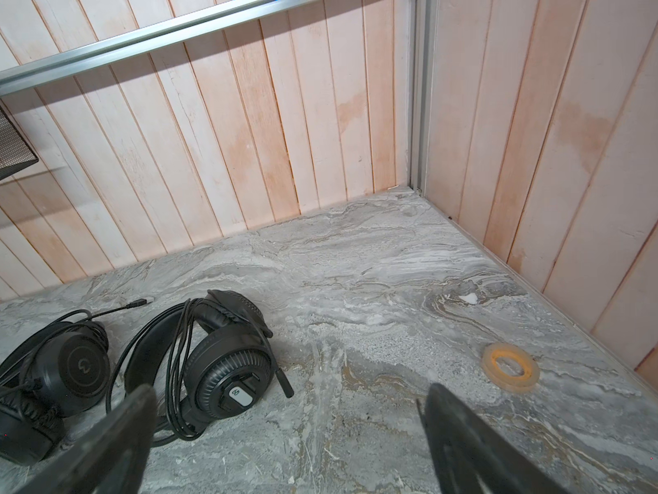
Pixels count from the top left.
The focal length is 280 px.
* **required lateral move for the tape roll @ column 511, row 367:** right
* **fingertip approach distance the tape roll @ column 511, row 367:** 0.14 m
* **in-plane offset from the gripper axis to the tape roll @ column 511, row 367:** right by 0.24 m / down by 0.15 m
